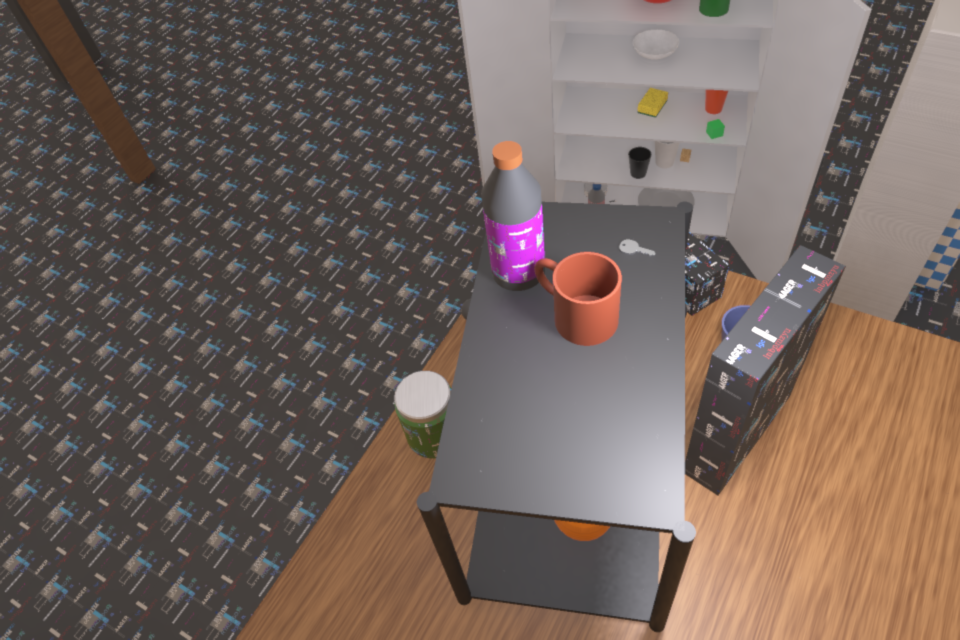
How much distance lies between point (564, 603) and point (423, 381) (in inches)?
13.70

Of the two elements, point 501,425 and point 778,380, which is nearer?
point 501,425

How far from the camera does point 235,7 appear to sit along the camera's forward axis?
3844 millimetres

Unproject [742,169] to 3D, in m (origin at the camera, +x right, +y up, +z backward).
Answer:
(0.811, 0.465, -2.293)

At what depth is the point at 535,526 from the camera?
39.96 inches

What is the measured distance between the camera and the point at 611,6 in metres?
2.051

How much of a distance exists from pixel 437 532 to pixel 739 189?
6.255ft

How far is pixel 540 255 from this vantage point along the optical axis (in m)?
0.858

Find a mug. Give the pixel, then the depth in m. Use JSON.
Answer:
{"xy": [587, 286], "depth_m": 0.852}

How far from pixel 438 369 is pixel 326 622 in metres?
0.412

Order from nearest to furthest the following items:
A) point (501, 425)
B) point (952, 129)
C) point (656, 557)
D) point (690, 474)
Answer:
point (501, 425) < point (656, 557) < point (690, 474) < point (952, 129)

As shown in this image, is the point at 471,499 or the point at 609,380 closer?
the point at 471,499

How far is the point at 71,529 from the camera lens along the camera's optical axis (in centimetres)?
212.8

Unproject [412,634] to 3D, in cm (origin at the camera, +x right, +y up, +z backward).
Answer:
(-8.7, -40.5, -95.5)

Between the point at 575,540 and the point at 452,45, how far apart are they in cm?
289.5

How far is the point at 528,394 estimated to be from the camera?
31.37 inches

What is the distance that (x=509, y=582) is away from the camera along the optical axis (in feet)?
3.191

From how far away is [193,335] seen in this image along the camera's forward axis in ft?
8.276

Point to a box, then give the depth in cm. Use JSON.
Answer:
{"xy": [759, 366], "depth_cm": 80.0}
